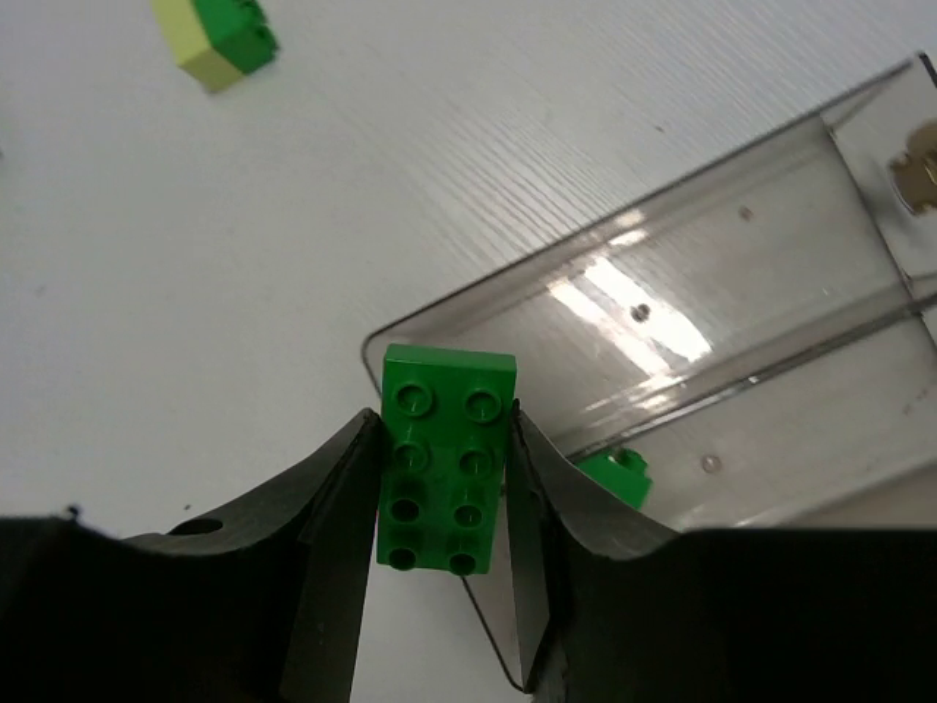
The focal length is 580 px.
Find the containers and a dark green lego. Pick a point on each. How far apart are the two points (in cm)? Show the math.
Containers: pixel (703, 339), depth: about 26.7 cm
Dark green lego: pixel (445, 454), depth: about 14.2 cm
Gap in the image plane: about 12.0 cm
Depth gap = 26.7 - 14.2 = 12.5 cm
Straight-line distance = sqrt(gap in the image plane^2 + depth gap^2) = sqrt(12.0^2 + 12.5^2) = 17.3 cm
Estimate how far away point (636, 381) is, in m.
0.27
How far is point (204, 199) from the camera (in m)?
0.30
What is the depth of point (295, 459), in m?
0.30
